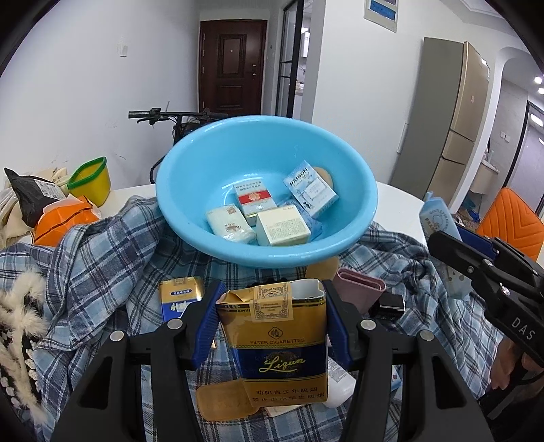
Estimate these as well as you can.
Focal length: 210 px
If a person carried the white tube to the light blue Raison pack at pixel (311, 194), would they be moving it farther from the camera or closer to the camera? farther
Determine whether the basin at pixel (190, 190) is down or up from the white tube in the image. up
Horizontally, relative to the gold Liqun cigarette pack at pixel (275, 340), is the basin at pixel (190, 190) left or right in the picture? left
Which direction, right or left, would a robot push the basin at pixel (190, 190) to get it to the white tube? right
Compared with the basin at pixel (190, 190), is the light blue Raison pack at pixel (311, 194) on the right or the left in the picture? right
